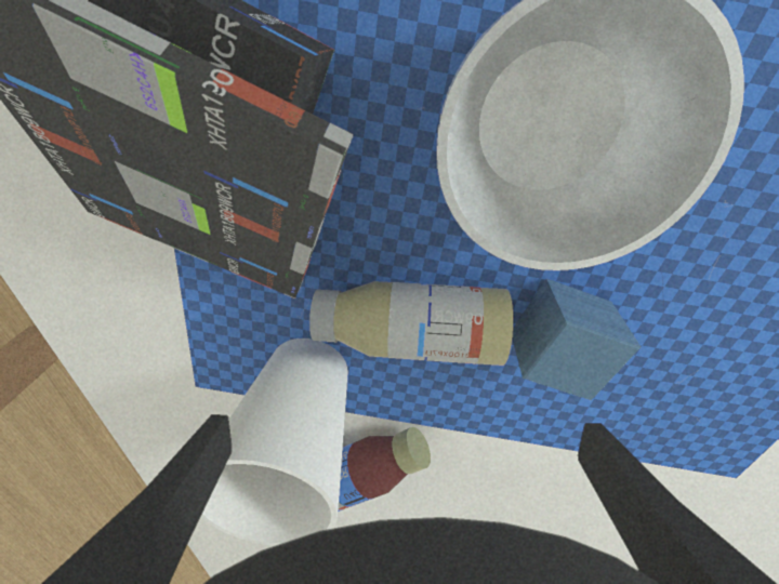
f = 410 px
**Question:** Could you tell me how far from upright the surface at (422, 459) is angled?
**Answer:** 1 degree

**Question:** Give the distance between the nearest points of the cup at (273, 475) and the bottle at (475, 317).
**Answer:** 0.8 in

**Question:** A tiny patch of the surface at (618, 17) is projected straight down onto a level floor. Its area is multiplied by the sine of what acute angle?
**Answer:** 29 degrees

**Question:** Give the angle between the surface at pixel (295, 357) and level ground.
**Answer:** 83 degrees

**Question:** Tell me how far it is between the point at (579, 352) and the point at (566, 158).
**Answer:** 3.8 in

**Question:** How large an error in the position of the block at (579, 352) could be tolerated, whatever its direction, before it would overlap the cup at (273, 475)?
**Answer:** 4.3 in

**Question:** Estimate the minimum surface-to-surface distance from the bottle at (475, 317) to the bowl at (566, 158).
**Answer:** 1.4 in

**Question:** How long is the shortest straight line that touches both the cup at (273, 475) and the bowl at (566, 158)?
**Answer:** 5.0 in

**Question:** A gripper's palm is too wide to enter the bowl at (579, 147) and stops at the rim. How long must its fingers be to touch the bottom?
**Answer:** 1.8 in

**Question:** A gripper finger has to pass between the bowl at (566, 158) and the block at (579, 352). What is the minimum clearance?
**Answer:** 1.4 in

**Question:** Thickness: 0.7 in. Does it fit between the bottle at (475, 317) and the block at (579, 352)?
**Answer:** no

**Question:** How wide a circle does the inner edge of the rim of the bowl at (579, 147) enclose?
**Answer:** 3.8 in

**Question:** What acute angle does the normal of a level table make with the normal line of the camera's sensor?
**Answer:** 33 degrees

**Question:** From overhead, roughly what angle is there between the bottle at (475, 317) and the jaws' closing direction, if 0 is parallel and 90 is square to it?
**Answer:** 0 degrees

